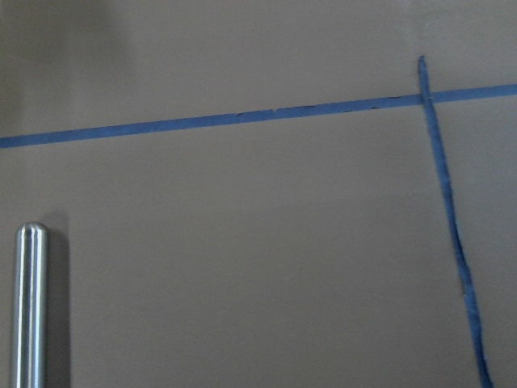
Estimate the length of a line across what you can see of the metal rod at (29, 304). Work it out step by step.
True span ≈ 2.3 cm
Opposite edges: (14, 304), (45, 305)
Span in the image = √((45 − 14)² + (305 − 304)²) = 31 px
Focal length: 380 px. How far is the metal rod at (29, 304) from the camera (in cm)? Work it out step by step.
Distance = focal length × true span ÷ span in the image = 380 × 2.3 ÷ 31 = 28.2 cm
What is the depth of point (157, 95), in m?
0.33
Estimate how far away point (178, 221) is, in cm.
31.0
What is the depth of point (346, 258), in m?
0.30
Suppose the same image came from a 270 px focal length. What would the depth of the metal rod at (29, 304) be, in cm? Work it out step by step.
Distance = focal length × true span ÷ span in the image = 270 × 2.3 ÷ 31 = 20.0 cm
